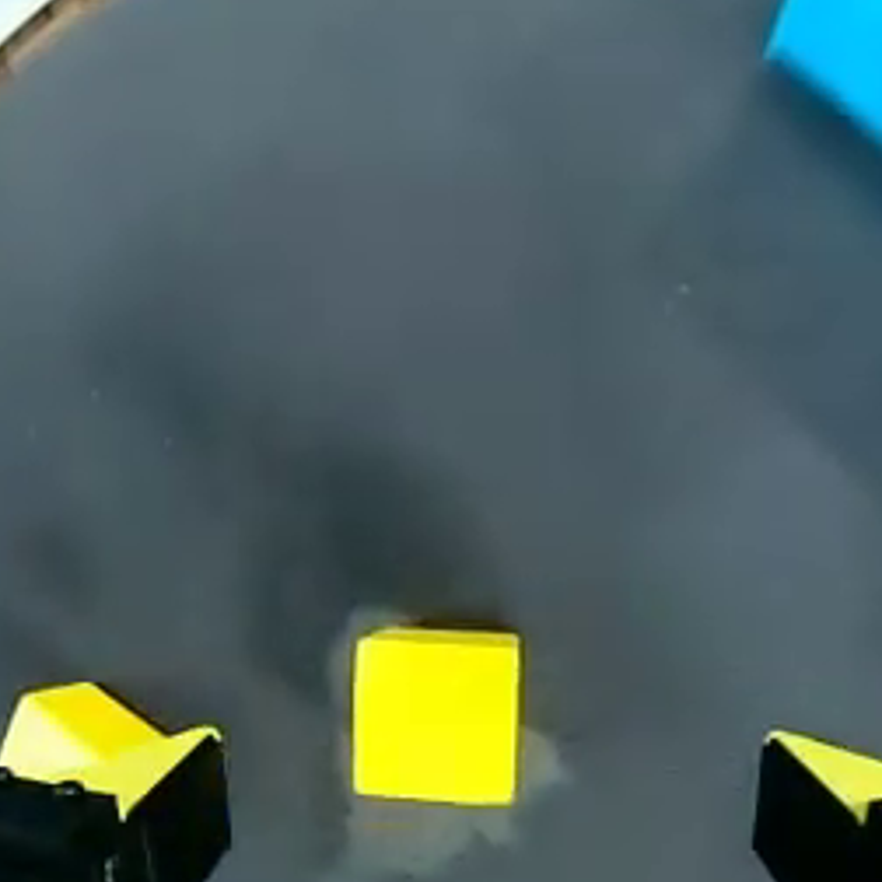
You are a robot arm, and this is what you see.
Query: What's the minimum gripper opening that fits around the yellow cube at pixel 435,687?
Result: 3.0 centimeters
